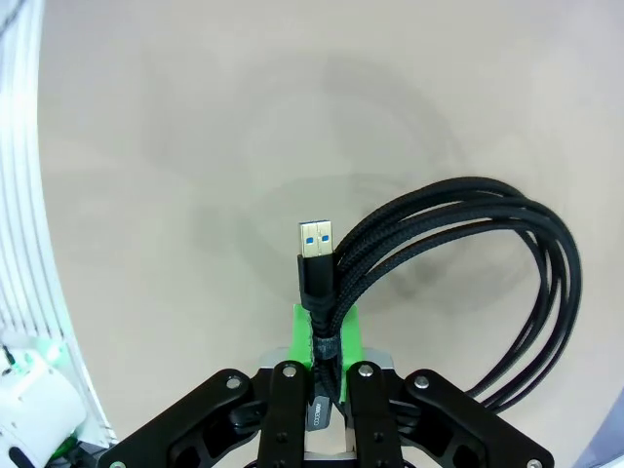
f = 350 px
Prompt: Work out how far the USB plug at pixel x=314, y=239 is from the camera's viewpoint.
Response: In this image, the depth of the USB plug at pixel x=314, y=239 is roughly 131 mm.

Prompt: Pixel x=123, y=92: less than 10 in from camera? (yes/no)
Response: yes

